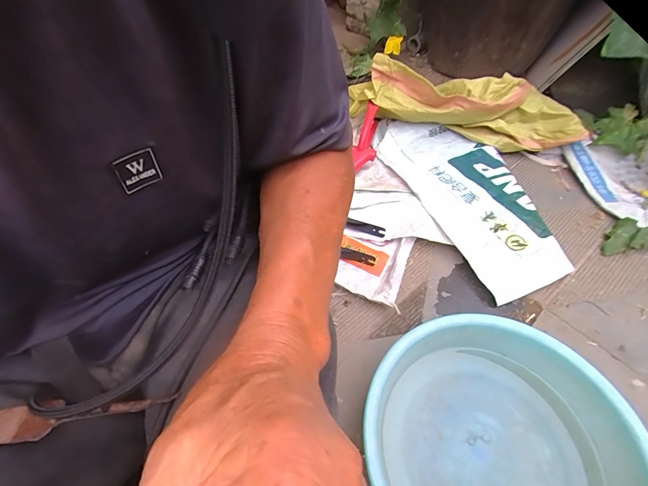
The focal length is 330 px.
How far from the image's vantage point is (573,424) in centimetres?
52.1

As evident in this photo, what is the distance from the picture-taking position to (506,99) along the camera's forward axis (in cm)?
85.3

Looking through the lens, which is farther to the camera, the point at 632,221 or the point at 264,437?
the point at 632,221

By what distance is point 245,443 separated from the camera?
4.35 inches

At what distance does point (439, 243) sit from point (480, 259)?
0.10 metres

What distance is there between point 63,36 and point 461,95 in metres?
0.98

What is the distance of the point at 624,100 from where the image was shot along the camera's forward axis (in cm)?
89.7

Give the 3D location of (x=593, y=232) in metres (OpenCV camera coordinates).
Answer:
(0.632, -0.025, 0.780)

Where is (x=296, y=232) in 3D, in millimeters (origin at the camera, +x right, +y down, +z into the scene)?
(-18, -7, 223)

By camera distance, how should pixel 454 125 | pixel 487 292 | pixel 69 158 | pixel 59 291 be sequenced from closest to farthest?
pixel 69 158 → pixel 59 291 → pixel 487 292 → pixel 454 125

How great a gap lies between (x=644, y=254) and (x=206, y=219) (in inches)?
36.25

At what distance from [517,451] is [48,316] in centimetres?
64.6

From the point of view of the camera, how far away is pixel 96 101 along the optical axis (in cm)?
15.0

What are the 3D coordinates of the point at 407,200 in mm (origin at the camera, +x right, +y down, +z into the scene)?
(223, -113, 889)

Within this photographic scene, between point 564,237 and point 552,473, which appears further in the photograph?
point 564,237

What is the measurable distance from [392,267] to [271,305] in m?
0.62

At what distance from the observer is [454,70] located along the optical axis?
120.4 centimetres

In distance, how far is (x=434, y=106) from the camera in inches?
37.00

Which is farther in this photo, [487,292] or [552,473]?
[487,292]

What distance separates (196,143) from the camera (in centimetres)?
20.0

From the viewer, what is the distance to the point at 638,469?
45.0cm

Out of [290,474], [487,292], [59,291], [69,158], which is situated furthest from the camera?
[487,292]
